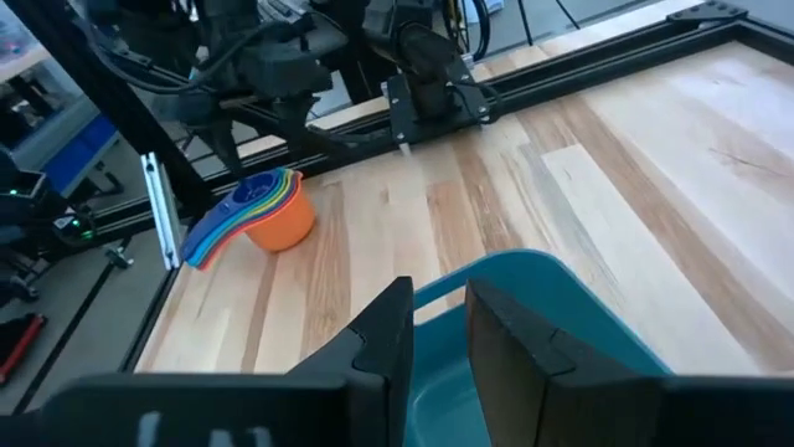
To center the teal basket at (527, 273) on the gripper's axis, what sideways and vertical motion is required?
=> 6.9 centimeters to the right, then 6.3 centimeters down
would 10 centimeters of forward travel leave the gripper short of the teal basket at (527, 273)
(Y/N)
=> Y
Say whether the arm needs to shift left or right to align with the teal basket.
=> Right
